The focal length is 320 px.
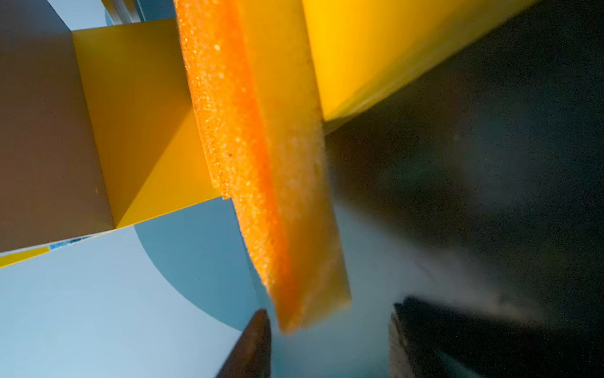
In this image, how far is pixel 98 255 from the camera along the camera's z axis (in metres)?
0.705

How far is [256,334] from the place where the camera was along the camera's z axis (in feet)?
0.309

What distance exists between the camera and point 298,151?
0.077 metres

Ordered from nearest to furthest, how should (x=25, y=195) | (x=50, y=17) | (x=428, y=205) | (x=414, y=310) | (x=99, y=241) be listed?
(x=428, y=205)
(x=414, y=310)
(x=25, y=195)
(x=50, y=17)
(x=99, y=241)

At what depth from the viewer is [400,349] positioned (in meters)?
0.082

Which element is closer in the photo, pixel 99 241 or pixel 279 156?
pixel 279 156

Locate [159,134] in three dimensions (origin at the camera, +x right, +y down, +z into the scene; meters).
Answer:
(-0.149, -0.056, 0.347)

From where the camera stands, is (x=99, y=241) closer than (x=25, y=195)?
No

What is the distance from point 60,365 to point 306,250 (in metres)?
0.813

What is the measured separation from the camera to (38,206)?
0.198 m

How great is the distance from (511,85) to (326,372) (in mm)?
219

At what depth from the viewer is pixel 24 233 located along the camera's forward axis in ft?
0.588

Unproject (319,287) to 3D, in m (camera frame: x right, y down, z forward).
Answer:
(0.005, 0.023, 0.088)

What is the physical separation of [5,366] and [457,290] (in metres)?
0.870

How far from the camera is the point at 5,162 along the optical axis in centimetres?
17.5

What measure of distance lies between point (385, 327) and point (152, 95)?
0.328 metres

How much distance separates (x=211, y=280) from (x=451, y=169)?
2.475 ft

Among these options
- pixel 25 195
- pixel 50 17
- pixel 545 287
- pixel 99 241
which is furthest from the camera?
pixel 99 241

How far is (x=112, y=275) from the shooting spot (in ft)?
2.333

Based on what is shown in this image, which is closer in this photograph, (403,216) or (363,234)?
(403,216)

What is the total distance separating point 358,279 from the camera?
4.84 inches

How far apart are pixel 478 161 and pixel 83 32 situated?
1.330ft

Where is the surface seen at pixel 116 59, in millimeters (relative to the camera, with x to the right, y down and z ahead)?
(-193, -128, 337)
